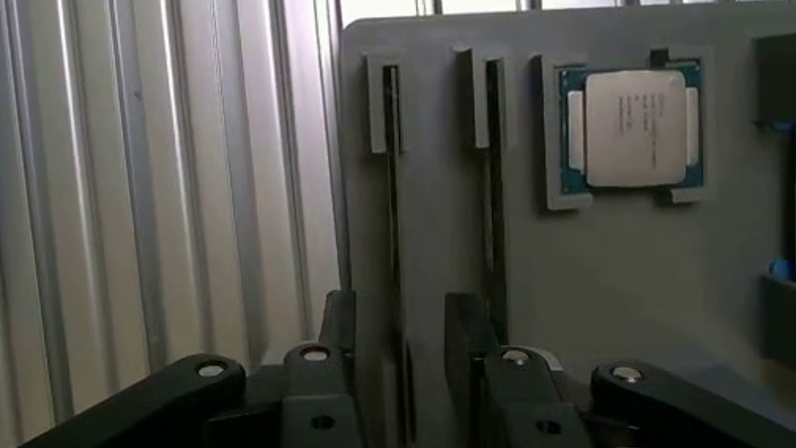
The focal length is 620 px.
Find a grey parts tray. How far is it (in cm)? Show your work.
Position in the image: (604, 276)
Endpoints: (349, 247), (790, 229)
Apparent span = sqrt((790 - 349)**2 + (247 - 229)**2) = 441 px
True span ~ 17.5 cm
Distance = focal length * true span / apparent span = 620 * 17.5 / 441 = 24.6 cm
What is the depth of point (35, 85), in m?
0.245
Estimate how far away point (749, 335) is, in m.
0.244
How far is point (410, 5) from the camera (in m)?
0.245
